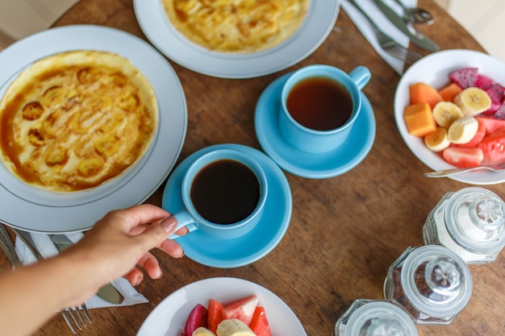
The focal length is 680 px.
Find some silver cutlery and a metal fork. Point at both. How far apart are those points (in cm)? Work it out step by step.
Silver cutlery: pixel (104, 290), depth ~ 77.1 cm
Metal fork: pixel (67, 313), depth ~ 76.5 cm
Difference across the image ~ 4.7 cm
Depth difference = 77.1 - 76.5 = 0.6 cm
Straight-line distance = sqrt(difference across the image**2 + depth difference**2) = sqrt(4.7**2 + 0.6**2) = 4.7 cm
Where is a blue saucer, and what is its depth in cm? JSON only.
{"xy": [250, 240], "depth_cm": 79.6}
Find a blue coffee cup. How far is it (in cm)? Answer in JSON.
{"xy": [211, 226], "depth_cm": 75.3}
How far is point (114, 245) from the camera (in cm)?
66.2
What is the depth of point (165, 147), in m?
0.837
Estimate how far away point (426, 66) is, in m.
0.884
